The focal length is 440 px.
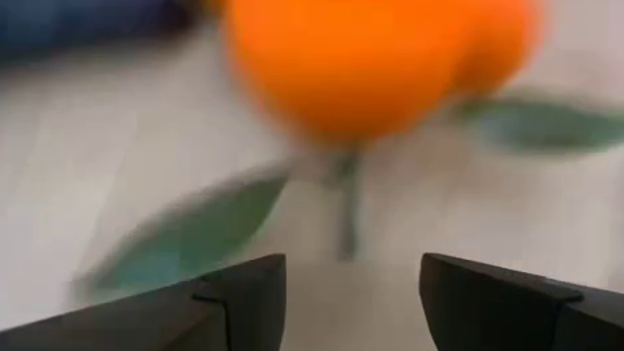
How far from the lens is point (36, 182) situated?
132 mm

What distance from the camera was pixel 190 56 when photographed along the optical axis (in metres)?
0.15

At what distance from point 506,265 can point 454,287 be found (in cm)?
5.0

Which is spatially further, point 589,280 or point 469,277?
point 589,280

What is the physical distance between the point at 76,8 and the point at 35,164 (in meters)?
0.05

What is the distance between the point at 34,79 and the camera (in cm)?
14.2

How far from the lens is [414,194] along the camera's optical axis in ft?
0.44

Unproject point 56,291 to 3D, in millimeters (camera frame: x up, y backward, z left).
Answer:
(-33, -122, 74)

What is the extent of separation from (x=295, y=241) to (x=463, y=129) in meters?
0.07

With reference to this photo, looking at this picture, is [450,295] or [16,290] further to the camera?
[16,290]

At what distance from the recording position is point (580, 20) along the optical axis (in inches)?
6.10

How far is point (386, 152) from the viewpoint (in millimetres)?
139

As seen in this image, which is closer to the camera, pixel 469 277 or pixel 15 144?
pixel 469 277

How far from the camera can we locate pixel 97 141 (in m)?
0.14

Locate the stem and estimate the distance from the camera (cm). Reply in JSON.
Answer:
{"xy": [344, 208], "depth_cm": 13.3}

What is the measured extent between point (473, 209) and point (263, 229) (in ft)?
0.21

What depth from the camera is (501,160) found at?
0.14m

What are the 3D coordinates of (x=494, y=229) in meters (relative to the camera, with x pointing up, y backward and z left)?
(-0.017, -0.131, -0.056)
